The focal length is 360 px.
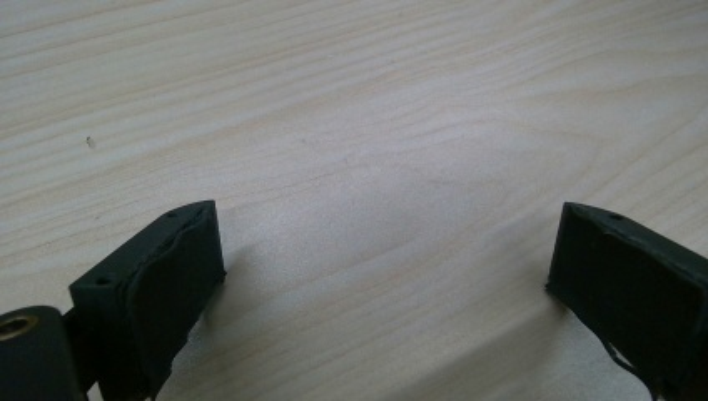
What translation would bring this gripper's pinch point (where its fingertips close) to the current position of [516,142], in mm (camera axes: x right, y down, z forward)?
(43, -26, 4)

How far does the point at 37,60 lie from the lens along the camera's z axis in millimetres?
136

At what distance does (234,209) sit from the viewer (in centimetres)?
10.8

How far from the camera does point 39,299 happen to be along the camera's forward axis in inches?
3.78

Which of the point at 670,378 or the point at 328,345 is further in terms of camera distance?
the point at 328,345

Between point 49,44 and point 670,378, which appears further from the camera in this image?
point 49,44

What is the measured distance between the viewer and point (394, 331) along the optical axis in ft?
0.301

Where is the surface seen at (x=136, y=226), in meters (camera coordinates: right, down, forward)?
(-0.064, 0.007, 0.105)

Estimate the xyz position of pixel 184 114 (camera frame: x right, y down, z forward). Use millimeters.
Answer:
(-58, -30, 124)

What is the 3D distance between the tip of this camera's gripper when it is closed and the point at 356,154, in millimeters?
24

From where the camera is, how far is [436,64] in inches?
5.27

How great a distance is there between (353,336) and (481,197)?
55 mm

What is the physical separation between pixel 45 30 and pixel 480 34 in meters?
0.173

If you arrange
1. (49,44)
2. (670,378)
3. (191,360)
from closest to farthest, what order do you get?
(670,378) → (191,360) → (49,44)

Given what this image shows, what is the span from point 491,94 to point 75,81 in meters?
0.151

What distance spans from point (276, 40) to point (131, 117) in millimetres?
60

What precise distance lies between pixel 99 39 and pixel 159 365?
139 mm

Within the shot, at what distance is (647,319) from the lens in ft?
0.216

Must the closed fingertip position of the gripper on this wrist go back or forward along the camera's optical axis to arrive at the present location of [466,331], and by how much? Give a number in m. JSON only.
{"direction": "back", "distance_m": 0.022}

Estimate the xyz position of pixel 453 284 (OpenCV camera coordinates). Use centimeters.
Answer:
(2.7, 2.2, 9.7)

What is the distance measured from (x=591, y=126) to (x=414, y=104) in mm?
60

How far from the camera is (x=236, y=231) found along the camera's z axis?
0.104m

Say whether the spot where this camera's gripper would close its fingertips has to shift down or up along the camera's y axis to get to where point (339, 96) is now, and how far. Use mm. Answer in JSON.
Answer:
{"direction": "up", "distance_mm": 44}

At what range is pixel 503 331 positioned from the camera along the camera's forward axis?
3.61 inches

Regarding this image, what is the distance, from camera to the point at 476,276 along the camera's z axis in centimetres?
9.8

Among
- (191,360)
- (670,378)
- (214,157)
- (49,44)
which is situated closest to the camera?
(670,378)

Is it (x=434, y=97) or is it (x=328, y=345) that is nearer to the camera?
(x=328, y=345)
